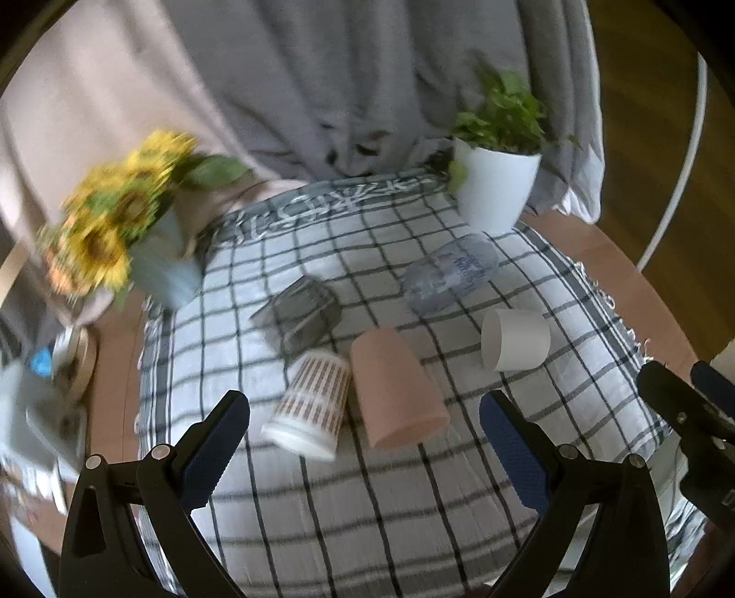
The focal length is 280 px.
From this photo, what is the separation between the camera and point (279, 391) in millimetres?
305

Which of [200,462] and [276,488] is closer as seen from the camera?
[200,462]

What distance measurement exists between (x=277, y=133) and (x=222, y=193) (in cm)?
14.7

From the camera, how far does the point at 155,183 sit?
236mm

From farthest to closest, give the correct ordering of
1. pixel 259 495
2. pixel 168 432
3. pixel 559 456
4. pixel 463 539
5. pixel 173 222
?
pixel 173 222
pixel 168 432
pixel 259 495
pixel 463 539
pixel 559 456

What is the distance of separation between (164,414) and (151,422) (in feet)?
0.093

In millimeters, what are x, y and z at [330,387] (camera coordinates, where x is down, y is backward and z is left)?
(68, -251, 31)

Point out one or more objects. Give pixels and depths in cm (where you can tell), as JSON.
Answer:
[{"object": "checked cloth", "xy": [368, 506], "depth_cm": 22.3}, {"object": "pink cup", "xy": [395, 391], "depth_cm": 22.7}, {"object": "green plant", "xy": [496, 184], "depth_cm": 35.0}, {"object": "plain white cup", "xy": [515, 341], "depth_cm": 24.7}, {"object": "clear glass", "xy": [450, 276]}, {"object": "pale vase", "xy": [170, 268], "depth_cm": 34.4}]

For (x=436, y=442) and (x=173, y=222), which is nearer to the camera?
(x=436, y=442)

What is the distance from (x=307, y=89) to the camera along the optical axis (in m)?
0.327

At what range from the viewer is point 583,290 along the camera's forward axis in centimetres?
33.5

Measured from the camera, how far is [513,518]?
0.191m

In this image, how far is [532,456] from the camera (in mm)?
65

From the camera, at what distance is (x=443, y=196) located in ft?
1.642

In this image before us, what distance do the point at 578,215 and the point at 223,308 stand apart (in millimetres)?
706

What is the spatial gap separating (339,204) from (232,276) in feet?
0.758

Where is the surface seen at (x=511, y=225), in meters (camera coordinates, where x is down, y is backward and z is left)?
(-0.150, -0.423, -0.253)

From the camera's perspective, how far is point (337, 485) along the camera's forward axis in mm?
238
